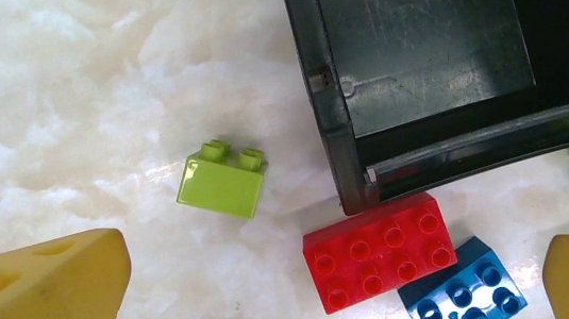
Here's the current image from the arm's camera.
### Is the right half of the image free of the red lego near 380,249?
no

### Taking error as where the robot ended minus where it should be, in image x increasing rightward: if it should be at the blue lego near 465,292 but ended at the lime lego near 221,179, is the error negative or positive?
negative

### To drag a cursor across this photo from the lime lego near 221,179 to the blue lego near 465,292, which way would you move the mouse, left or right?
right

